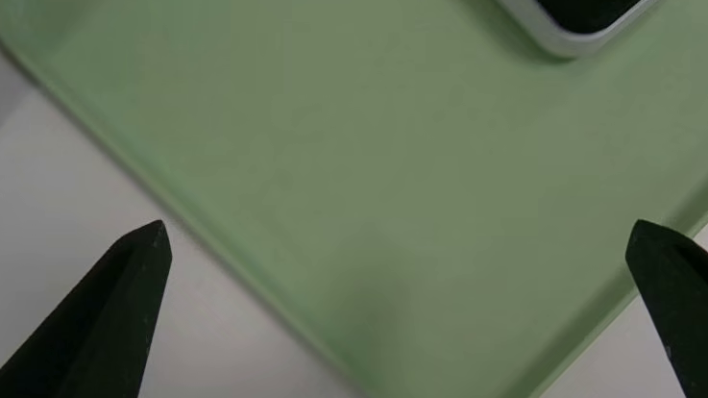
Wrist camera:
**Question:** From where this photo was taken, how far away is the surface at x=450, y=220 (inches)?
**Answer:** 9.1 in

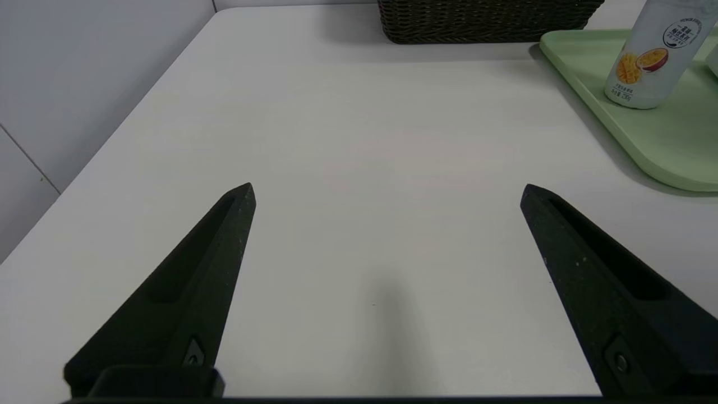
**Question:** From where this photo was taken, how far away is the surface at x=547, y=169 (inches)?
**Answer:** 10.4 in

